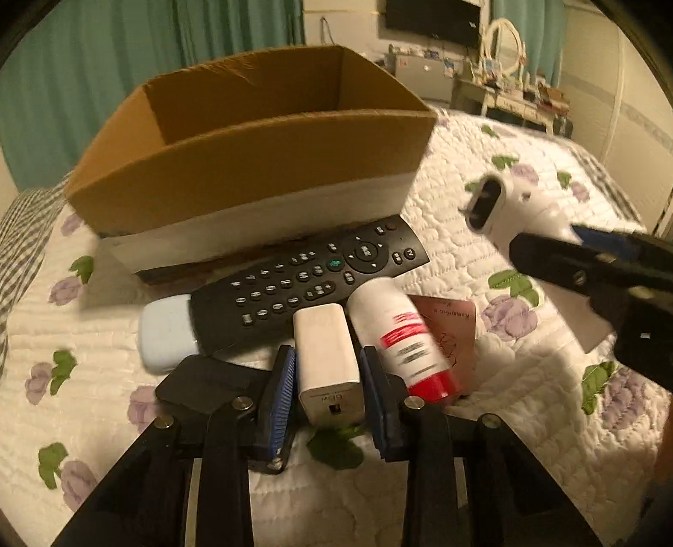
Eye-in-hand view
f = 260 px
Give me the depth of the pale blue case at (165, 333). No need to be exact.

~5 in

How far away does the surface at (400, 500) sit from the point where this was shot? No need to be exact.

~3 in

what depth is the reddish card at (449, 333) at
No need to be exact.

~6 in

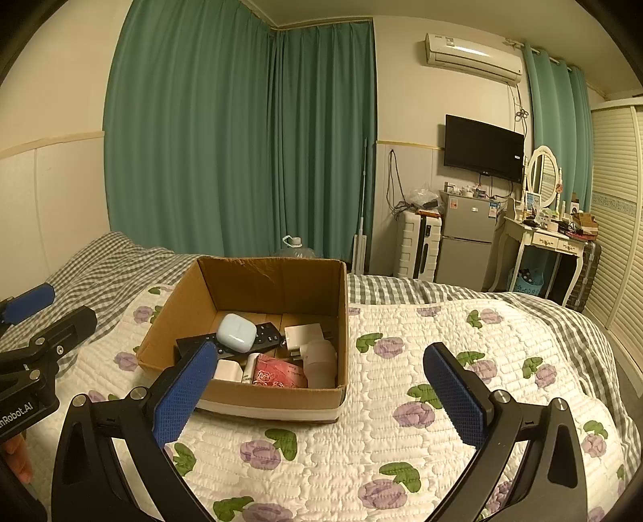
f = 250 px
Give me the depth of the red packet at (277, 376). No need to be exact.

~11 in

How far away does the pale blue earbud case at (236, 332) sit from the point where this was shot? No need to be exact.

~12 in

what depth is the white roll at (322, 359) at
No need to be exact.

~11 in

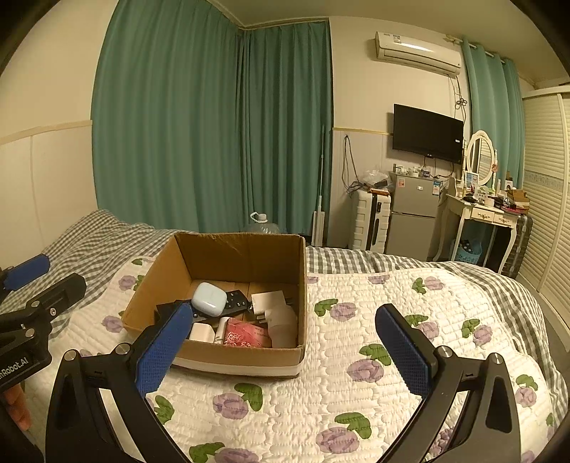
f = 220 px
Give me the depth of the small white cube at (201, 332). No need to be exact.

~10 in

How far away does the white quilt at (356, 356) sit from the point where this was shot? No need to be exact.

~11 in

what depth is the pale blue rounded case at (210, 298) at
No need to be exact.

~12 in

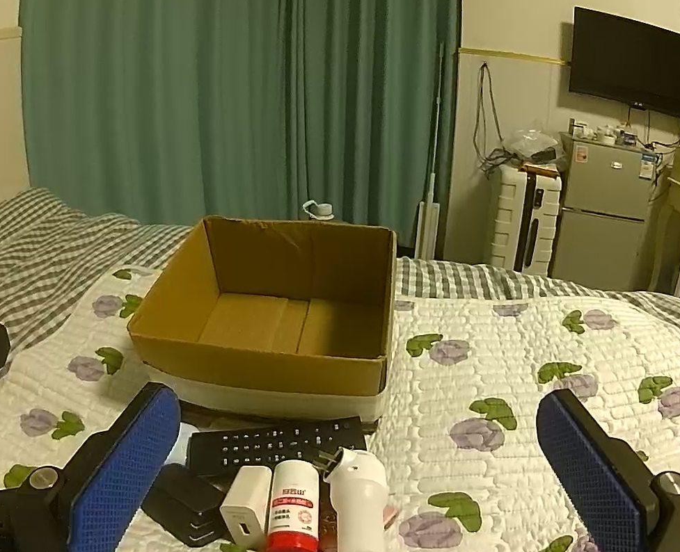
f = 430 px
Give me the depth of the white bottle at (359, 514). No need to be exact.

~11 in

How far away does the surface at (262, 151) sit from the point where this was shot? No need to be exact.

~85 in

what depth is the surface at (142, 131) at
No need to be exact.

~54 in

